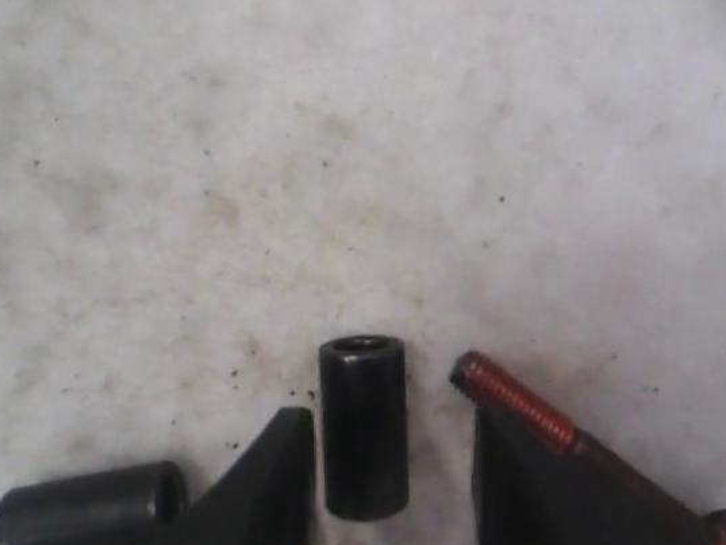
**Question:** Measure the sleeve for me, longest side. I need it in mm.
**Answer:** 37 millimeters

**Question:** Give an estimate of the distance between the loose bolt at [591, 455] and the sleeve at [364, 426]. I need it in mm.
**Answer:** 48 millimeters

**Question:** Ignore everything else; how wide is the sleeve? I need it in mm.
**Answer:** 17 millimeters

